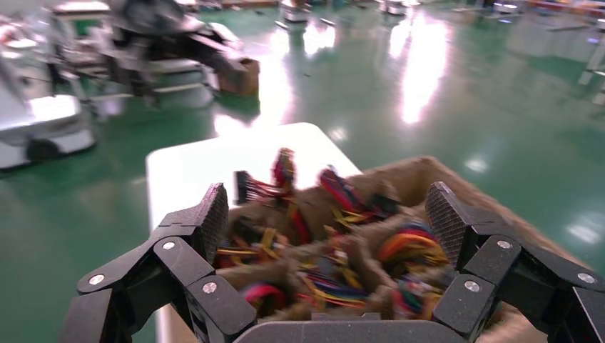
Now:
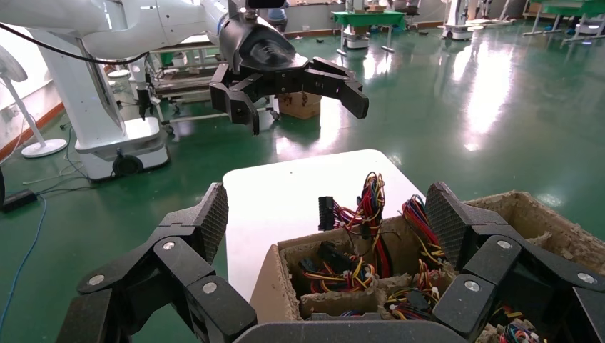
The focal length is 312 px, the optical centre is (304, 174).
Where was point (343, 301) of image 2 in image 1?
[254, 274]
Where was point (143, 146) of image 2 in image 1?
[60, 128]
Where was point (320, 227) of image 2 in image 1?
[235, 201]
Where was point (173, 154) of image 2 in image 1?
[99, 136]
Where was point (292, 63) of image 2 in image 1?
[181, 27]
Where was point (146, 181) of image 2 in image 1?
[68, 168]
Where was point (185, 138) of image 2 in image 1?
[114, 118]
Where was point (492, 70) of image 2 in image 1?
[426, 45]
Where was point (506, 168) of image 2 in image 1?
[436, 138]
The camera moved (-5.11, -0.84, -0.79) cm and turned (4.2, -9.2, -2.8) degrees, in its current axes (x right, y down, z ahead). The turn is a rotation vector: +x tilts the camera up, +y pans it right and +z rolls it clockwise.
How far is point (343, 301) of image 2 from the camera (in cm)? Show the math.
Same point in image 1: (254, 274)
Lens distortion: small
With the camera's turn undone = (254, 274) rotated by (-4.2, 9.2, 2.8) degrees = (298, 297)
Shift in x = 298 - 343 = -45 px
Pixels from centre = 298 - 304 = -6 px
Depth = (focal length * move right - pixels from centre * move ahead) / shift = (312 * (-5.11) - (-6) * (-0.79)) / (-45) = (-1594.32 - 4.74) / (-45) = -1599.06 / (-45) = 35.5 cm
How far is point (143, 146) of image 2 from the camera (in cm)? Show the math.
Same point in image 1: (60, 128)
Lens distortion: small
With the camera's turn undone = (60, 128) rotated by (-4.2, 9.2, 2.8) degrees = (136, 145)
Shift in x = 136 - 143 = -7 px, too small to triangulate
Estimated depth ≈ 214.6 cm
